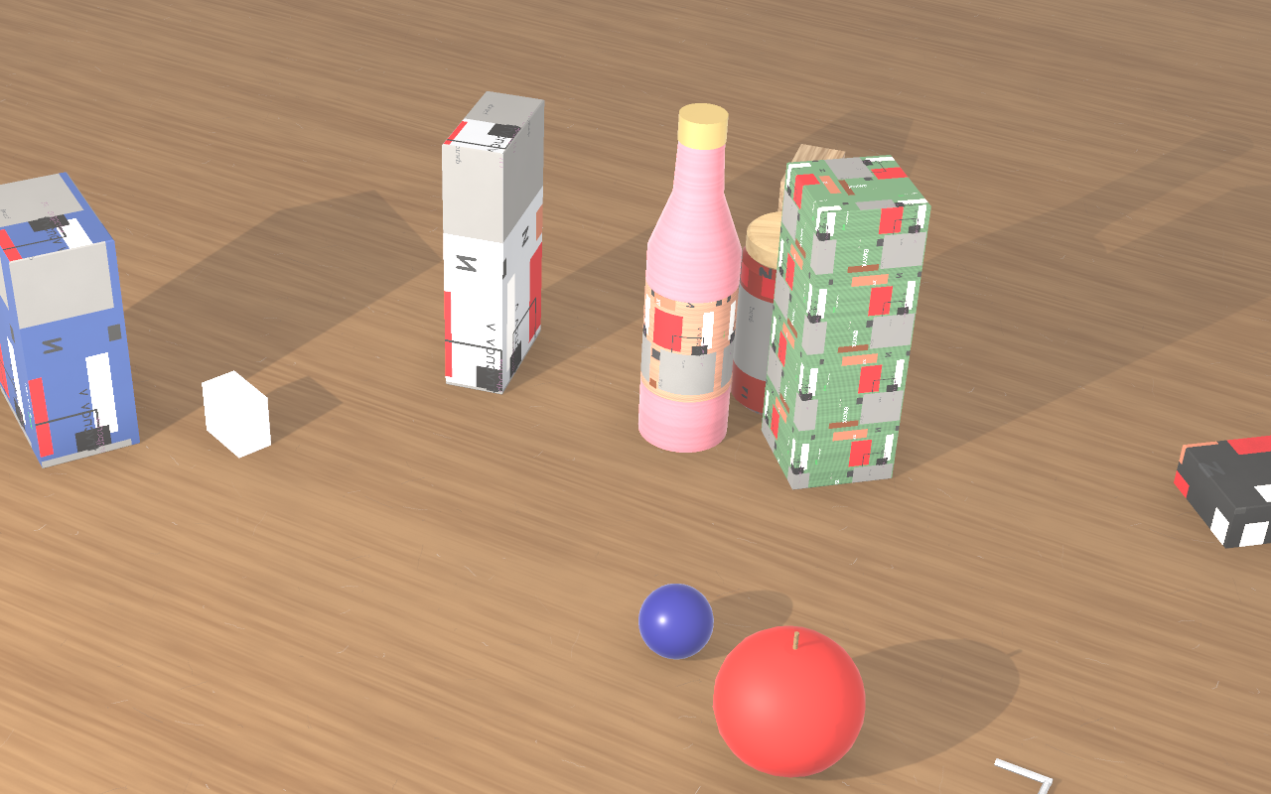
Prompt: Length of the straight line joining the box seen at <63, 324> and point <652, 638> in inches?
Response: 16.4in.

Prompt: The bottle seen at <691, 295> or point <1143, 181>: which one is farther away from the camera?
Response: Point <1143, 181>.

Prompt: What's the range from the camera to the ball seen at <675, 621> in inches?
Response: 41.2in.

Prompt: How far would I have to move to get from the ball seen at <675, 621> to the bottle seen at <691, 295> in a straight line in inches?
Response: 9.0in.

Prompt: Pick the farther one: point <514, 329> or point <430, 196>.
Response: Point <430, 196>.

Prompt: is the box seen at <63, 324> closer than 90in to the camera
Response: Yes.

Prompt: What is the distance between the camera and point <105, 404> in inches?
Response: 47.2in.

